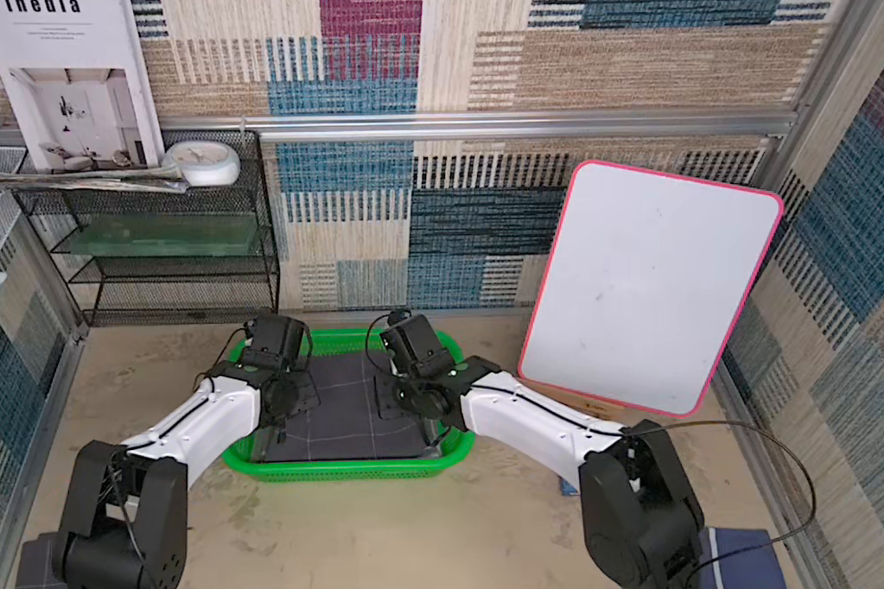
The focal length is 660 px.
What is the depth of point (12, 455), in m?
1.058
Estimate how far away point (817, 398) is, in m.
0.964
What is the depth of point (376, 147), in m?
1.010
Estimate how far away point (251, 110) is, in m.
0.949
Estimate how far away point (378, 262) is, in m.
1.183
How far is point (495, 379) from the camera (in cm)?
73.0
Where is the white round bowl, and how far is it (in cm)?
(202, 163), 91.0 cm
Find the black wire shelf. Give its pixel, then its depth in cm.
(203, 255), 94.8 cm
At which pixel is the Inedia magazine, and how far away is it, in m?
(86, 104), 0.846 m
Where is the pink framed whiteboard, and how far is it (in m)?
(651, 270), 0.940 m
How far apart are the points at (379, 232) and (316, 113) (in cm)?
24.5
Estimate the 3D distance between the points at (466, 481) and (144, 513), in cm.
58.7
